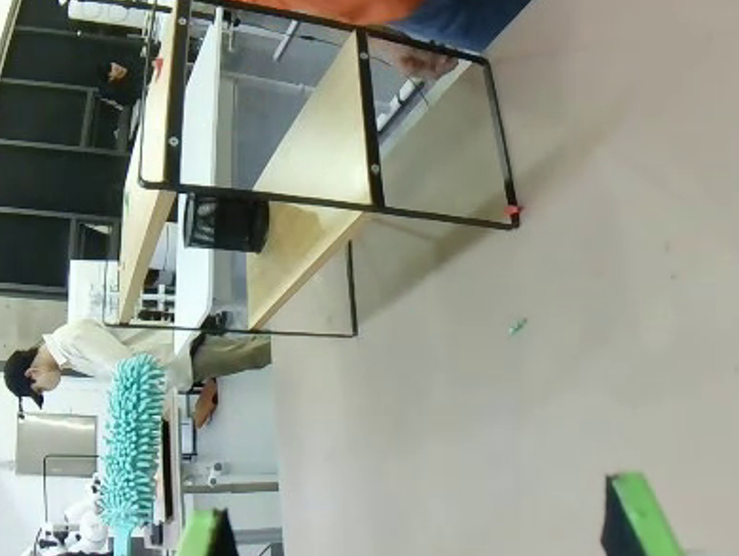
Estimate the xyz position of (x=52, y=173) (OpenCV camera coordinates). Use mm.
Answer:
(-3159, -1045, 6206)

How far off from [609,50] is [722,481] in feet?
1.213

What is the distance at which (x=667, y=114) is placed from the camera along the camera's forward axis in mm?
486

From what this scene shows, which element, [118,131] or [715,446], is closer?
[715,446]

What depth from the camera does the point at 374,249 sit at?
954 millimetres

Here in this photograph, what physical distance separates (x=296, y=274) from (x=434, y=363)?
0.191m

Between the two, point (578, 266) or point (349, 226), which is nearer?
point (578, 266)

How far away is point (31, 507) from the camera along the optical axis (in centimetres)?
539.7

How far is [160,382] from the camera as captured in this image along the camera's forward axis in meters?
1.051

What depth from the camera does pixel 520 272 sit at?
25.57 inches

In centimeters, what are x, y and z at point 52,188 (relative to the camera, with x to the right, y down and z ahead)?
(-314.4, -89.1, 619.1)

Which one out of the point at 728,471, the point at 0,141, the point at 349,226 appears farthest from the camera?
the point at 0,141

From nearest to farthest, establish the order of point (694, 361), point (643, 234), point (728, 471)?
point (728, 471) < point (694, 361) < point (643, 234)

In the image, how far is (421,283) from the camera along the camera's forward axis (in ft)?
2.717

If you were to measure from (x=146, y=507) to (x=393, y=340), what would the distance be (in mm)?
482

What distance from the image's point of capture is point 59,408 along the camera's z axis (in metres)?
5.797

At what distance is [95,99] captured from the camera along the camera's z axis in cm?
657.4

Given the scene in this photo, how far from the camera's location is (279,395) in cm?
128.2

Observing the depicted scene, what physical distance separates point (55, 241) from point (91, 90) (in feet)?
5.496

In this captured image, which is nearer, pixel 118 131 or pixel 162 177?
pixel 162 177

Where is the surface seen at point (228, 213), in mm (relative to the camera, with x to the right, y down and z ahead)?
(-182, -83, 861)

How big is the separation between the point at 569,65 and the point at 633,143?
12.3 cm
